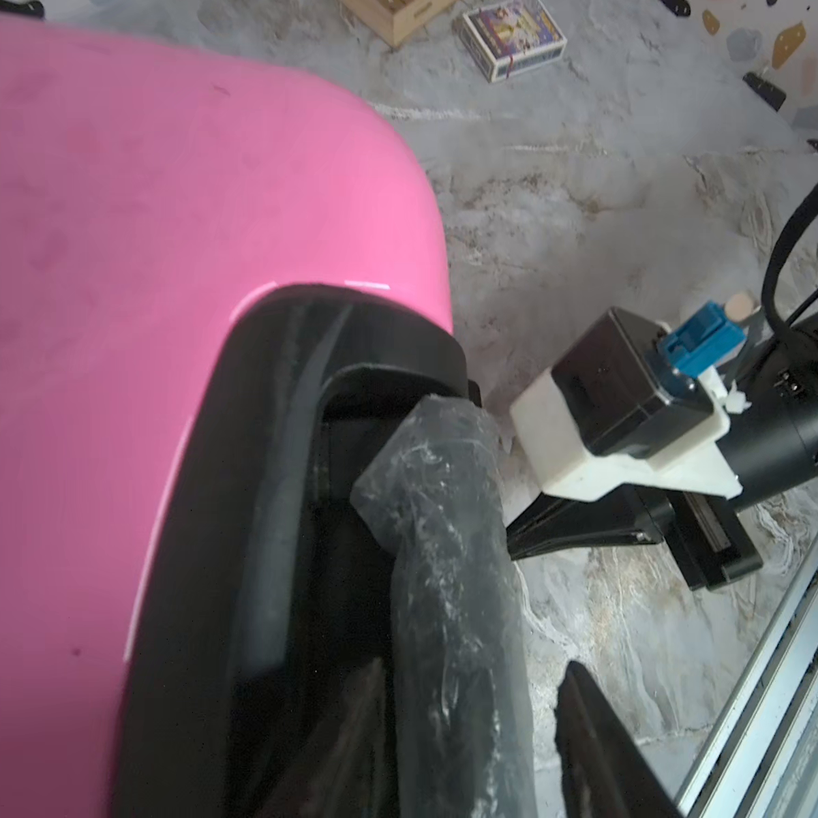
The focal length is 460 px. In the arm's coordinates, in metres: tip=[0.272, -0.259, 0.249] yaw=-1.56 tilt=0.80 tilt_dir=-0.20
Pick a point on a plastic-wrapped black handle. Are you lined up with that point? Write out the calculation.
Plastic-wrapped black handle: pixel (448, 529)
Spot straight below the gripper: (474, 681)
Offset right in the image ≈ -0.007 m
Offset up in the image ≈ 0.028 m
Image right, in the arm's axes = (cos(yaw), sin(yaw)) = (cos(-1.56), sin(-1.56)) = (0.011, -1.000)
Image up, in the arm's axes = (-sin(yaw), cos(yaw)) = (1.000, 0.011)
Move = offset right · image right + offset up · image up = -0.007 · (0.011, -1.000) + 0.028 · (1.000, 0.011) = (0.028, 0.007) m
New position = tip + move = (0.272, -0.259) + (0.028, 0.007) = (0.300, -0.252) m
Distance to move = √(0.028² + 0.007²) = 0.029 m
Lined up (within 0.02 m)? 0.029 ≥ 0.02, so no
